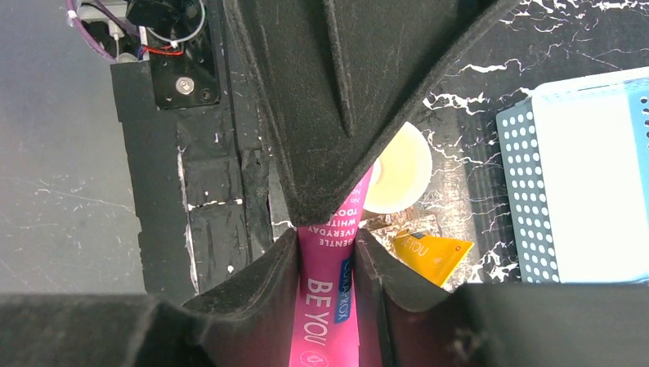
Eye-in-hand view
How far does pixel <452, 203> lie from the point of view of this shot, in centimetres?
about 43.5 centimetres
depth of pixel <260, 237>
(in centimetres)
about 41.4 centimetres
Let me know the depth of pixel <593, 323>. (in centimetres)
about 3.1 centimetres
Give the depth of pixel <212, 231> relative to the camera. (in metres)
about 0.406 metres
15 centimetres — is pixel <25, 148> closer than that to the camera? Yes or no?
no
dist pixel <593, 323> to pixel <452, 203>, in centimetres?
about 42.5 centimetres
